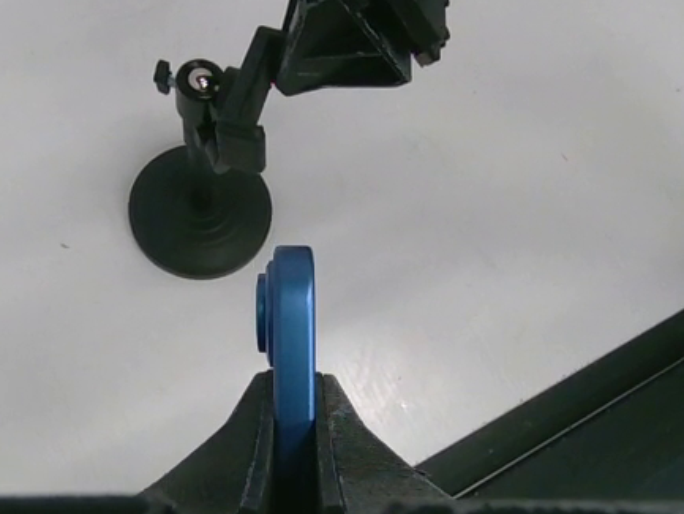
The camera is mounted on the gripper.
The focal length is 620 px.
the point at (x=79, y=301) range from camera	45.2cm.
the point at (x=242, y=298) depth estimate	47.8cm.
est. distance the point at (x=447, y=424) to the point at (x=79, y=301)	29.6cm.
the point at (x=678, y=56) depth estimate	64.4cm.
